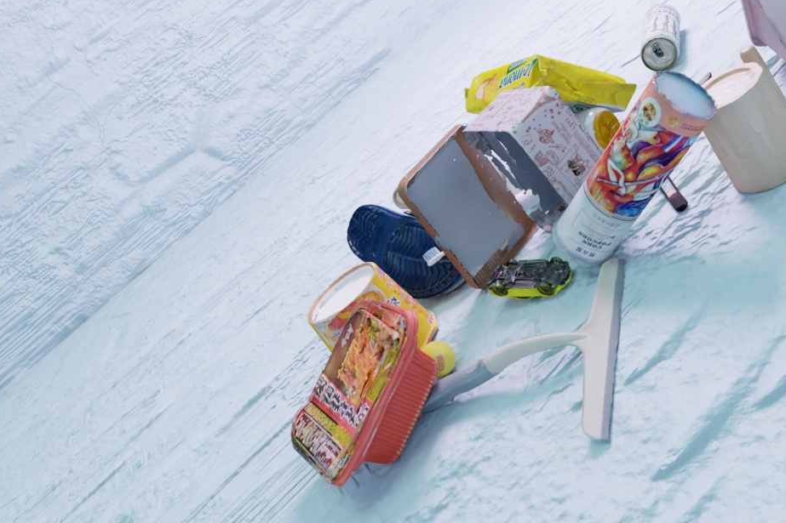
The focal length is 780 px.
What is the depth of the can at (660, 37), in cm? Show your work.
Opposite edges: (663, 3), (658, 71)
True span across the view ≈ 10.6 cm
Apparent span = √((663 - 658)² + (71 - 3)²) = 68 px
Depth = focal length × true span / apparent span = 780 × 10.6 / 68 = 121.6 cm
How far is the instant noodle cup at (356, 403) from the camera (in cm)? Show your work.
Opposite edges: (414, 313), (324, 479)
True span across the view ≈ 20.1 cm
Apparent span = √((414 - 324)² + (479 - 313)²) = 189 px
Depth = focal length × true span / apparent span = 780 × 20.1 / 189 = 83.0 cm
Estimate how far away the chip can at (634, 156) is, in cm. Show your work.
Opposite edges: (694, 81), (568, 254)
True span across the view ≈ 21.6 cm
Apparent span = √((694 - 568)² + (254 - 81)²) = 214 px
Depth = focal length × true span / apparent span = 780 × 21.6 / 214 = 78.7 cm
